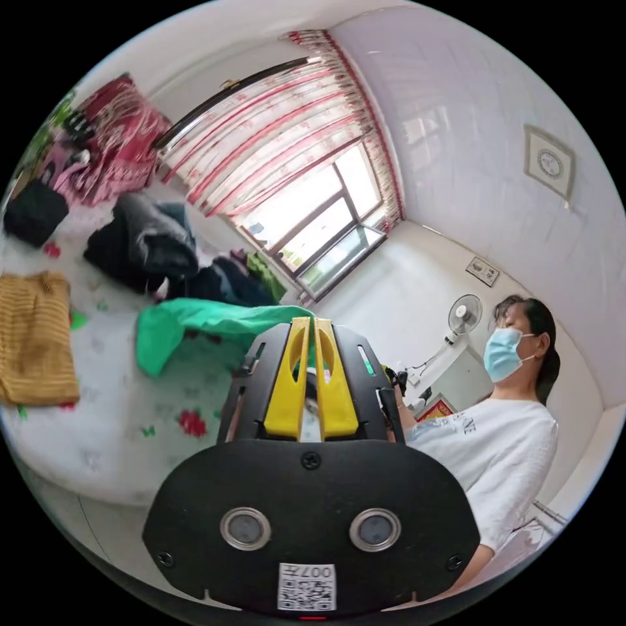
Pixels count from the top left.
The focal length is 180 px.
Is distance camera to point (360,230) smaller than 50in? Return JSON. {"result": false}
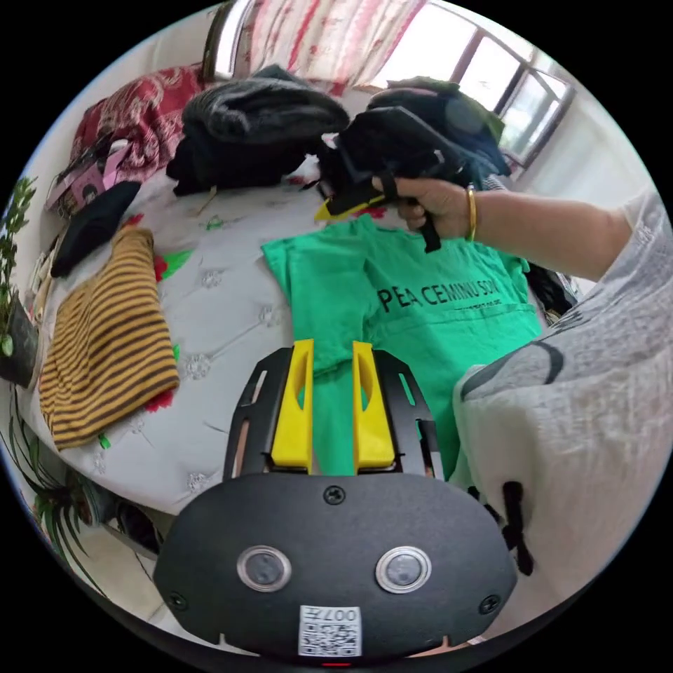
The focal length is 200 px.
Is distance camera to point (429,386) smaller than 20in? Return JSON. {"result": true}
